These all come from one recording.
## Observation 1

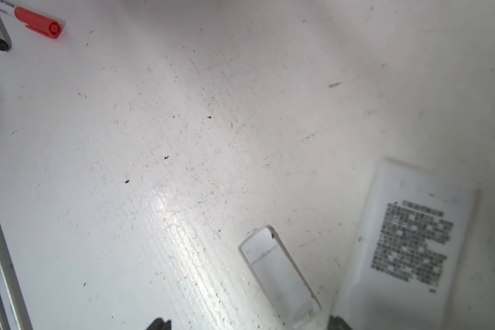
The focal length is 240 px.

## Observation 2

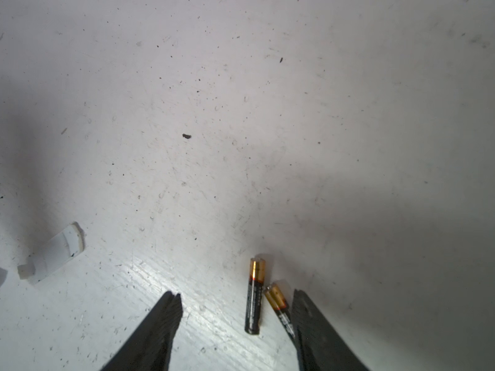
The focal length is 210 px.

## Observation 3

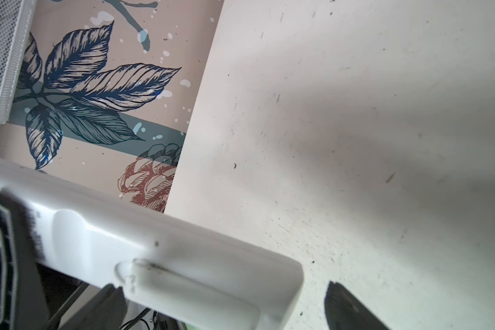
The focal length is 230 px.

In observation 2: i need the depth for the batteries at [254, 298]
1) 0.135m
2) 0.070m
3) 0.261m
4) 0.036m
1) 0.135m
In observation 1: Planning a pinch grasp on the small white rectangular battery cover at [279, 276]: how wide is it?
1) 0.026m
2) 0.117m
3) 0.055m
1) 0.026m
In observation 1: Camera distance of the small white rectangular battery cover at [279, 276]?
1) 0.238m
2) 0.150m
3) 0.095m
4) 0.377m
2) 0.150m
